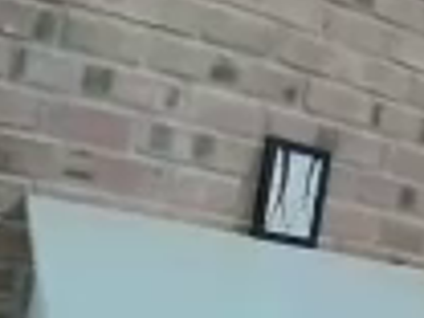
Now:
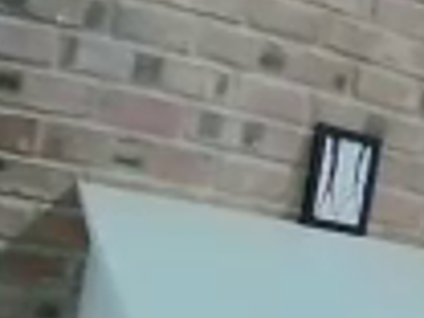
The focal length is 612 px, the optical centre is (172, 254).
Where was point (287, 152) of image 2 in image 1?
[238, 165]
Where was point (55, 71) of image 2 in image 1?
[4, 82]
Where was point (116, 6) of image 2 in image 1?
[66, 17]
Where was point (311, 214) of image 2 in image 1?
[262, 226]
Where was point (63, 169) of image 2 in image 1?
[12, 182]
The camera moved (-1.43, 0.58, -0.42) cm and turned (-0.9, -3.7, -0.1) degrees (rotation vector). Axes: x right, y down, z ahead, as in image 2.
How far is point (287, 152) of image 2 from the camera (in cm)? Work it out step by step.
In image 1: (238, 165)
Lens distortion: small
Corrected for the turn = (238, 165) rotated by (0.9, 3.7, 0.1) degrees = (279, 154)
Disparity in x = 279 − 287 = -8 px, too small to triangulate
Estimated depth ≈ 88.7 cm
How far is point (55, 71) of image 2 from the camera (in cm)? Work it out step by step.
In image 1: (4, 82)
Lens distortion: too large to triangulate
Estimated depth ≈ 79.1 cm
